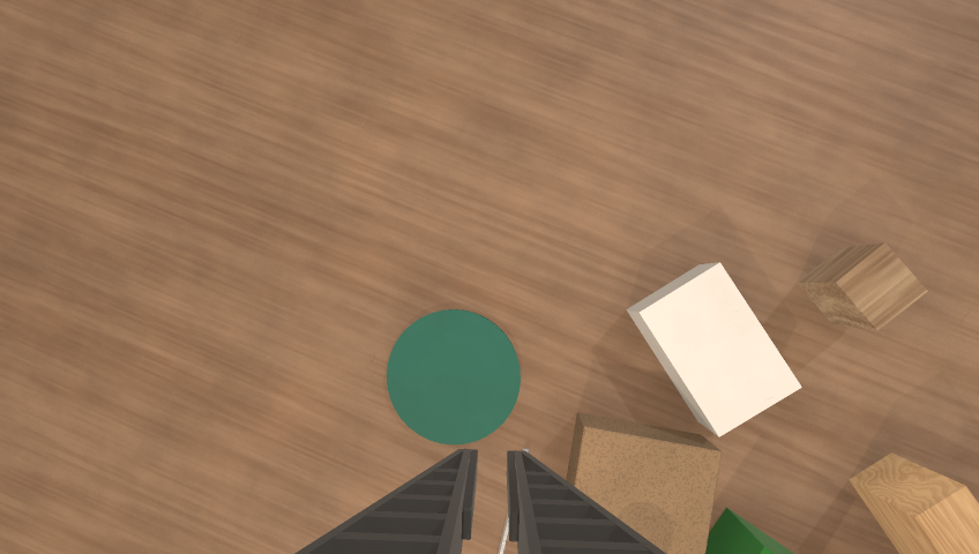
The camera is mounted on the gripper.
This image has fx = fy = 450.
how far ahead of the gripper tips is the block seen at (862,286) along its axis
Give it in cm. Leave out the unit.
12.8
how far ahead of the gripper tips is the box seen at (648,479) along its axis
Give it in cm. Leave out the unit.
13.3
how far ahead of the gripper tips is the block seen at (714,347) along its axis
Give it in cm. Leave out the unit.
13.5
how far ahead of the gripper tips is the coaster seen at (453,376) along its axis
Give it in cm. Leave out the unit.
16.7
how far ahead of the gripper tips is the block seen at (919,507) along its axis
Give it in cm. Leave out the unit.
11.5
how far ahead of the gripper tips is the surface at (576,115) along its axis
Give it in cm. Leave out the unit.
17.4
